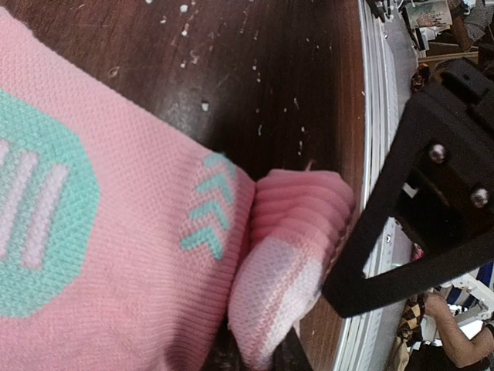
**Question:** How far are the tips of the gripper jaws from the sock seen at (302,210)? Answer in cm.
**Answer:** 5 centimeters

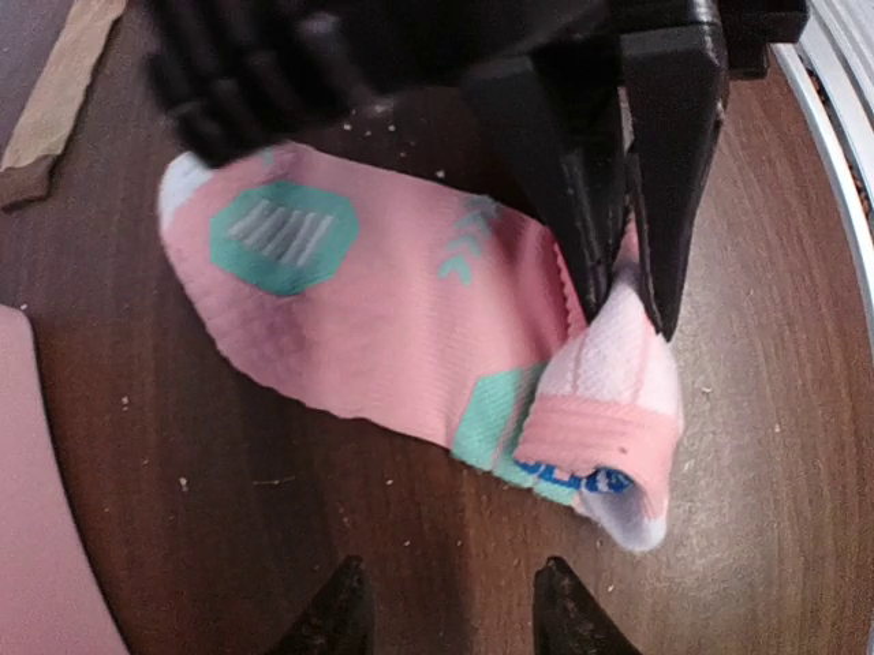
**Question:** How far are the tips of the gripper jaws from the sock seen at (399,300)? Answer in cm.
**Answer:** 9 centimeters

